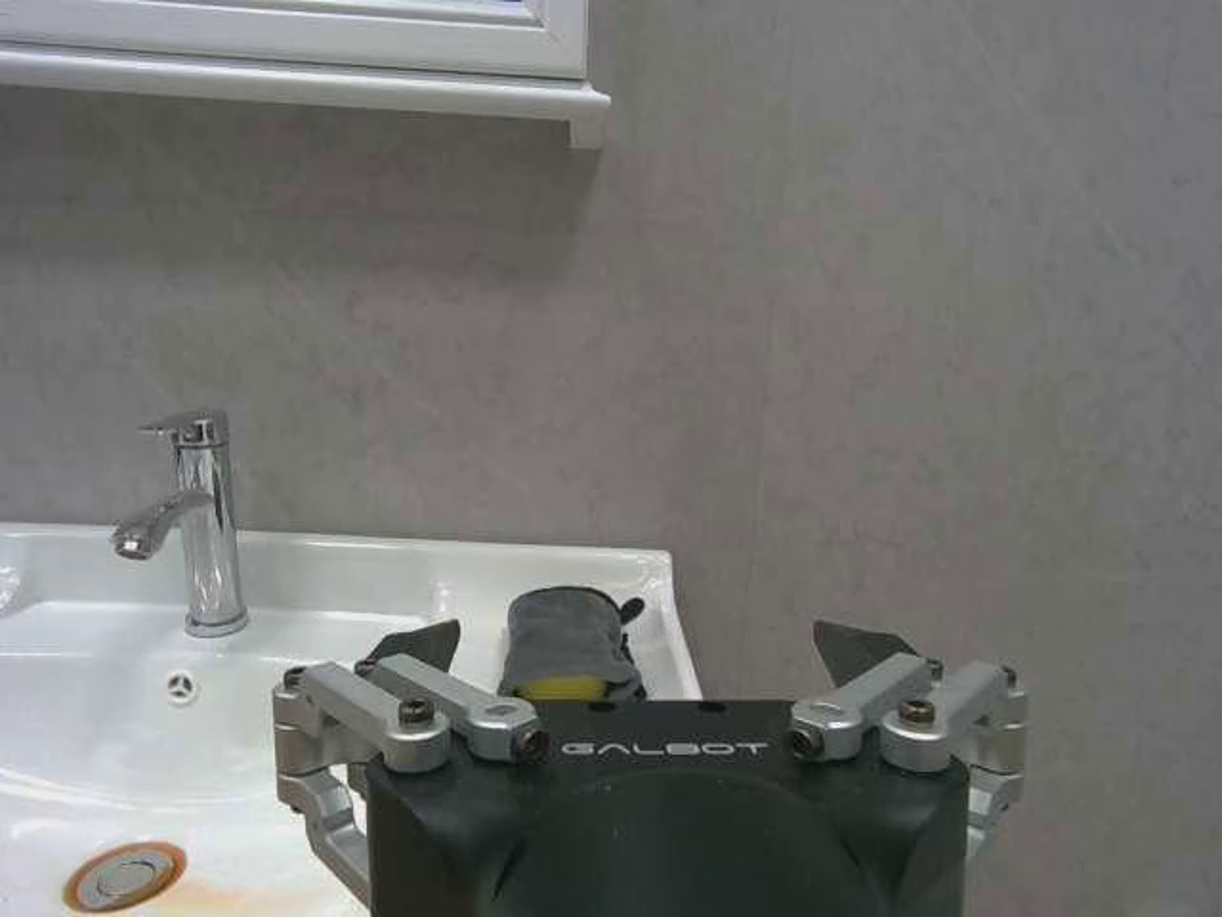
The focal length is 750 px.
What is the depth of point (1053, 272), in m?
0.698
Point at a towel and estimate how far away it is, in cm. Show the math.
Location: (564, 646)
Endpoints: (506, 642), (628, 645)
Apparent size = √((628 − 506)² + (645 − 642)²) = 122 px
Real size ≈ 9.4 cm
Depth = focal length × real size ÷ apparent size = 750 × 9.4 ÷ 122 = 57.8 cm
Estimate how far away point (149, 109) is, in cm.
64.5
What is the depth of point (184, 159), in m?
0.653
